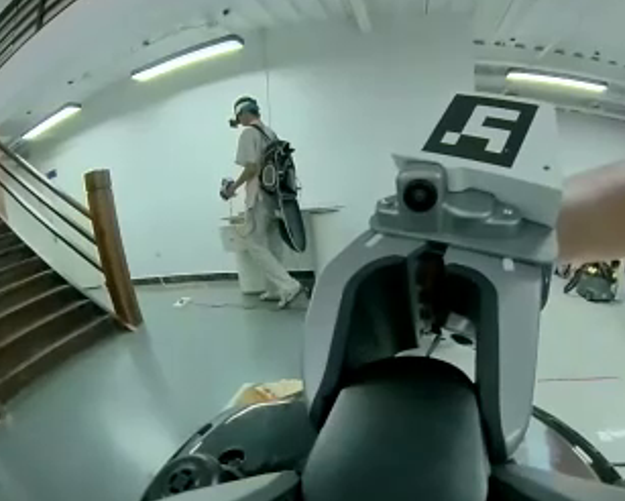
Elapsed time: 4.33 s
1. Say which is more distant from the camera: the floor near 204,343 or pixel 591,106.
Pixel 591,106.
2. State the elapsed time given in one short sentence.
The elapsed time is 4.33 s.
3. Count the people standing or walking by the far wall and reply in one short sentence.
There is one person by the far wall.
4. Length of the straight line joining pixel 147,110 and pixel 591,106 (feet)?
19.6 feet.
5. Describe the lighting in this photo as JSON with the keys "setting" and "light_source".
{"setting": "indoor", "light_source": "long ceiling light fixtures"}
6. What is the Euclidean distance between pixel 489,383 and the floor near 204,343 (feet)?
7.5 feet.
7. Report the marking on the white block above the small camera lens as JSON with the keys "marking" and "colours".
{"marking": "square fiducial-style marker", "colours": ["black", "white"]}
